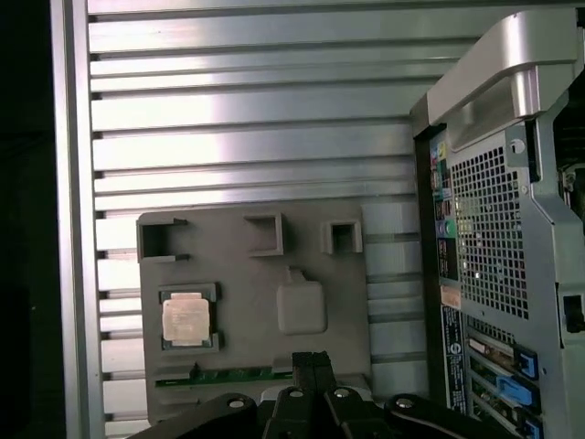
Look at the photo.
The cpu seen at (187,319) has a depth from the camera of 33.5cm.
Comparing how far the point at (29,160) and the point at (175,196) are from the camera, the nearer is the point at (175,196).
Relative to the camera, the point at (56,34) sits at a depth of 36.4cm.
